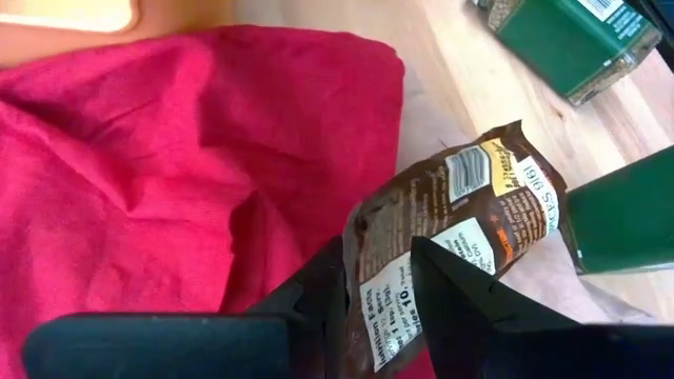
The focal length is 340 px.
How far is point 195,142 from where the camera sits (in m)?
0.12

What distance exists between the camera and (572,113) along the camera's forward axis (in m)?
0.22

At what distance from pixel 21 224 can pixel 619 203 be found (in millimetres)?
234

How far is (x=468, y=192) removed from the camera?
132 millimetres

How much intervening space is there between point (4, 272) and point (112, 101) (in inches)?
2.68

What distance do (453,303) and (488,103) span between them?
17.0 cm

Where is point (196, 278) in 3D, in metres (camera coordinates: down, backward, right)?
(0.028, -0.110, -0.047)

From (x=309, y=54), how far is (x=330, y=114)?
0.03m

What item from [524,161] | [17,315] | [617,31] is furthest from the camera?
[617,31]

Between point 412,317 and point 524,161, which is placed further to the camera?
point 524,161

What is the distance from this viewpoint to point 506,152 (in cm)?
14.2

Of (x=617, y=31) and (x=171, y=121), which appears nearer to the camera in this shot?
(x=171, y=121)

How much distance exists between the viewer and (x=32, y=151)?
0.413ft

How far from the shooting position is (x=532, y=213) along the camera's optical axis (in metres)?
0.14

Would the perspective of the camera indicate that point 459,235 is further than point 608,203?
No

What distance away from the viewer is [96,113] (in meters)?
0.13

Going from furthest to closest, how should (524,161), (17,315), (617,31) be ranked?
(617,31) → (524,161) → (17,315)

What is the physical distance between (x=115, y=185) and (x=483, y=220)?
139mm

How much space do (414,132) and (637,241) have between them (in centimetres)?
10.7

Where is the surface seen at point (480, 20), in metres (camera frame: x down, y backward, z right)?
(-0.119, -0.233, 0.097)

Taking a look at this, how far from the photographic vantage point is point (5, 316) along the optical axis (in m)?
0.11

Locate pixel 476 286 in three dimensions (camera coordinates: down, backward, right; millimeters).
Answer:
(19, -70, 28)

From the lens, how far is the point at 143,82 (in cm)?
12.6
